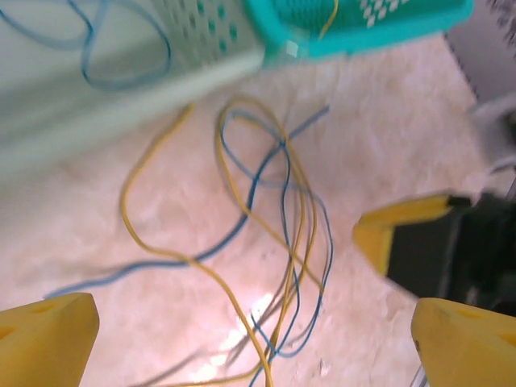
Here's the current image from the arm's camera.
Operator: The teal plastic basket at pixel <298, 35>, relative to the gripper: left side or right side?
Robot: Right.
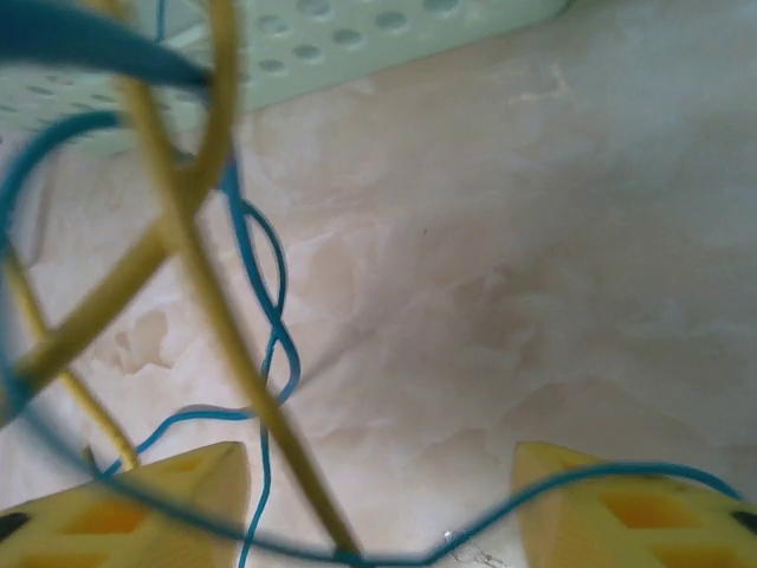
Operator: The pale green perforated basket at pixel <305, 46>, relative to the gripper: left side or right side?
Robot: Left.
